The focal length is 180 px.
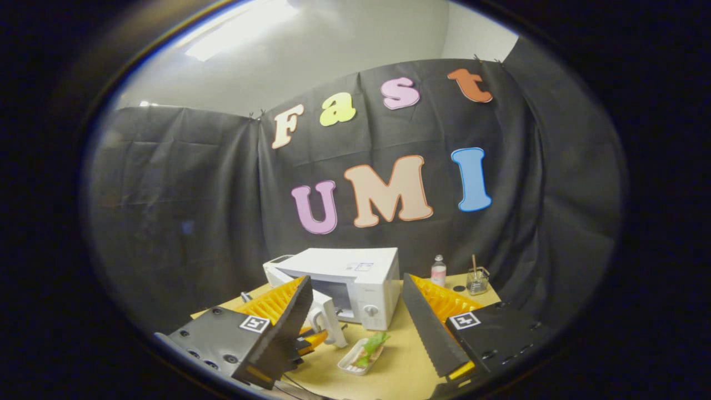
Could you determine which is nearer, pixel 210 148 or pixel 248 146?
pixel 210 148

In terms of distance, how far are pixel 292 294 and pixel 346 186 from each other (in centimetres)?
79.2

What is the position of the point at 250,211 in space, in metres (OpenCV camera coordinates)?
(-0.729, 0.059, 1.073)

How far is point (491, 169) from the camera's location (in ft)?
2.055

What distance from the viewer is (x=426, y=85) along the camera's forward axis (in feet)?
2.270

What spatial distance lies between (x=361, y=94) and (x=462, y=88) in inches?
22.57

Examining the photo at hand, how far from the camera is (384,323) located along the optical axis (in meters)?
0.426

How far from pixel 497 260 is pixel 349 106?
3.984ft

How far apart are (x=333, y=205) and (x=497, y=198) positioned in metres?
0.817

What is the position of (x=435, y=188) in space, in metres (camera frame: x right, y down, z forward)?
(0.349, -0.079, 0.732)

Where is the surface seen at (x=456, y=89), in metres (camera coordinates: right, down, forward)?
(0.522, -0.677, 0.634)

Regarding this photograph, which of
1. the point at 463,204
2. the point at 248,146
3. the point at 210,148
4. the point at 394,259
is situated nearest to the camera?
the point at 394,259

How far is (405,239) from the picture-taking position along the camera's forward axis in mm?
796

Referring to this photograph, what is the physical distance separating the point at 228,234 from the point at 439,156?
1305 millimetres

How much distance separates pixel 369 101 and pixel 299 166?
1.892 feet

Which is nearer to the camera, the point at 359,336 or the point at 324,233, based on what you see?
the point at 359,336

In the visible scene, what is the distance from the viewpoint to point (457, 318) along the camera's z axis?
2.50 inches

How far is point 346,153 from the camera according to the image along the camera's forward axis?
2.868ft

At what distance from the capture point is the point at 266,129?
1.113m

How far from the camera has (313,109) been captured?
950mm

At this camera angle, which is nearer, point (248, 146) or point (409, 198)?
point (409, 198)

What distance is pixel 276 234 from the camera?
43.18 inches

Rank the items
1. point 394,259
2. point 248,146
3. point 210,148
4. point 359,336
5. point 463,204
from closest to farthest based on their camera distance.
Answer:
1. point 359,336
2. point 394,259
3. point 463,204
4. point 210,148
5. point 248,146
